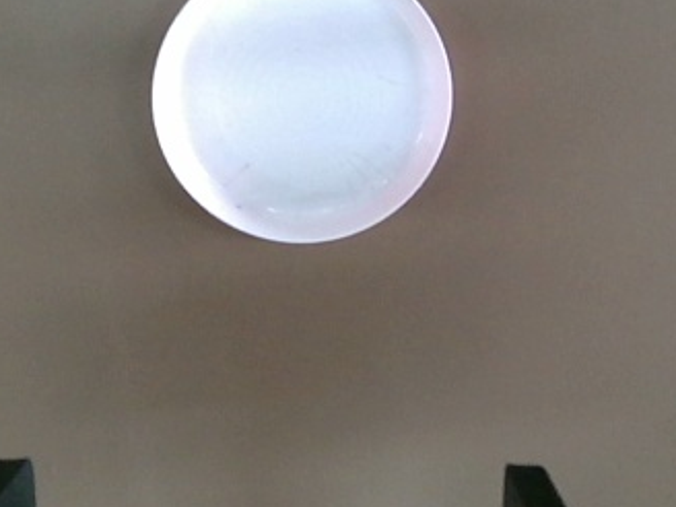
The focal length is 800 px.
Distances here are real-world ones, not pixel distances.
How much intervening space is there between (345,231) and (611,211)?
7.35 inches

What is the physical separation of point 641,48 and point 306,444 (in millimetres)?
367

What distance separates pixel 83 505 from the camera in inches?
24.29

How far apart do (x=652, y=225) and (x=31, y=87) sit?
425 millimetres

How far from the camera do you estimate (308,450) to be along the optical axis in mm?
613

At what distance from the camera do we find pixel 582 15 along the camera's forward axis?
0.50 metres

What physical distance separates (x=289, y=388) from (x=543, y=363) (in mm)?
188

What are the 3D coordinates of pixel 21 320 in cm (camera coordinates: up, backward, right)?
(-4.6, -54.9, -21.8)

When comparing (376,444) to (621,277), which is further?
(376,444)

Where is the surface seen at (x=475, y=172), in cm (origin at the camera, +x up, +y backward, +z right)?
(5.5, -53.3, 9.1)

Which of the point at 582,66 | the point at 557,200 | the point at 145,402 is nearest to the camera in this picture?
the point at 582,66

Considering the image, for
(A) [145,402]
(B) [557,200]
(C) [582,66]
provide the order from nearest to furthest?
(C) [582,66] < (B) [557,200] < (A) [145,402]

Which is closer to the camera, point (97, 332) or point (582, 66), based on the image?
point (582, 66)

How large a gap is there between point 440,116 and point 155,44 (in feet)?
0.60

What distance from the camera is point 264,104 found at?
19.67 inches

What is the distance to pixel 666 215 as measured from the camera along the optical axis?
55.9 cm

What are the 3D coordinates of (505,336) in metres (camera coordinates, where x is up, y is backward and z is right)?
(-0.060, -0.588, 0.122)

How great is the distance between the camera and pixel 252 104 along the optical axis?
49.9 cm

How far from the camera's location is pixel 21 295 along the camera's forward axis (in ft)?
1.78

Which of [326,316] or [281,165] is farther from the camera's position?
[326,316]

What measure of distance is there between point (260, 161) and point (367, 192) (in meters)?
0.07

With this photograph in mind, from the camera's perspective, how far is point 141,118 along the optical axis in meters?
0.50

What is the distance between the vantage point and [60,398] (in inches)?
22.73
